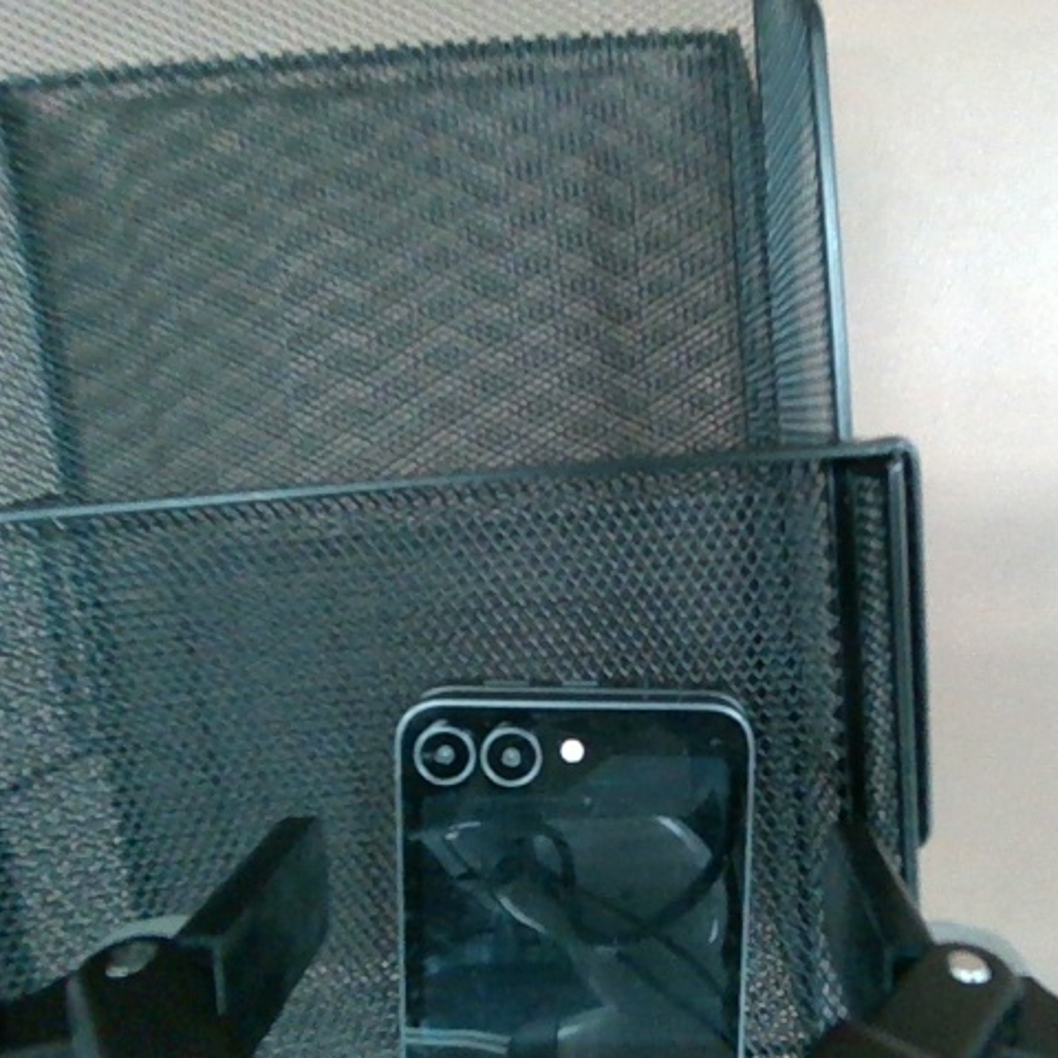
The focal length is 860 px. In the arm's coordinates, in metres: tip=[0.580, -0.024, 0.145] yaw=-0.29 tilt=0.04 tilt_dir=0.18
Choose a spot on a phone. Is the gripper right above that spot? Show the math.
Phone: at (578, 821)
Going straight down, the gripper lands at: (585, 826)
Offset right in the picture ~ -0.001 m
Offset up in the picture ~ 0.001 m
Picture right, in the arm's axes = (cos(yaw), sin(yaw)) = (cos(-0.29), sin(-0.29)) = (0.958, -0.286)
Picture up, in the arm's axes = (-sin(yaw), cos(yaw)) = (0.286, 0.958)
Move = offset right * picture right + offset up * picture up = -0.001 * (0.958, -0.286) + 0.001 * (0.286, 0.958) = (-0.001, 0.001) m
Target = tip + move = (0.580, -0.024) + (-0.001, 0.001) = (0.579, -0.023) m
Length of the move = sqrt((-0.001)**2 + 0.001**2) = 0.001 m
Lined up (within 0.02 m)? 0.001 < 0.02, so yes
